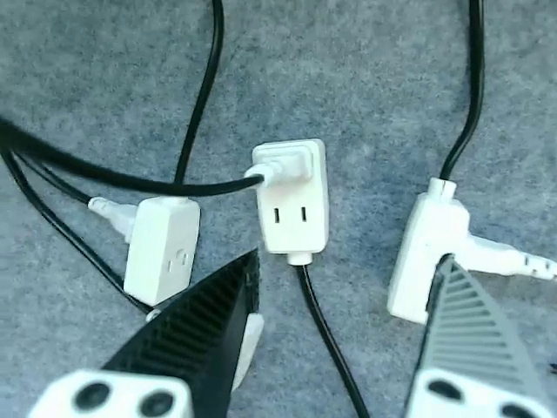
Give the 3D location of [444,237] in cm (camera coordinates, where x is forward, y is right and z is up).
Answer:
(14.5, 6.1, -1.0)

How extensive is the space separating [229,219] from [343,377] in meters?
0.095

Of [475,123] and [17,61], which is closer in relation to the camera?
[475,123]

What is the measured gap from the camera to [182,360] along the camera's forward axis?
87 mm

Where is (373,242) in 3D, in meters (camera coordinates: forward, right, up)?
(0.179, 0.043, -0.014)

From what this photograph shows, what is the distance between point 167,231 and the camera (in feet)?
0.561

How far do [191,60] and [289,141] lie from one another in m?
0.064

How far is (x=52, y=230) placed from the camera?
0.732 feet

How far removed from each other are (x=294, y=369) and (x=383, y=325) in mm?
52

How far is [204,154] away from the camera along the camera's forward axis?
0.622ft

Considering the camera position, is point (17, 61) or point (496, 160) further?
point (17, 61)

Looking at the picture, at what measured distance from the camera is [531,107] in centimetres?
15.4

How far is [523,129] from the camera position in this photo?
0.512 ft

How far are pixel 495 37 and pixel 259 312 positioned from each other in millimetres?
158

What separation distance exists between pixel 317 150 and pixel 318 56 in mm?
43

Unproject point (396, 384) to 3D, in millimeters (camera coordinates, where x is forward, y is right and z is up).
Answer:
(190, 57, -83)

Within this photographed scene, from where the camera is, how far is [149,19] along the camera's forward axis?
18.5cm

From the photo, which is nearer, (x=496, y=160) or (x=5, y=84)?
(x=496, y=160)

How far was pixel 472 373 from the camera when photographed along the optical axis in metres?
0.079

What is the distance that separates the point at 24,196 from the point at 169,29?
0.414ft

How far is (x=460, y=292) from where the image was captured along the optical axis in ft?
0.349
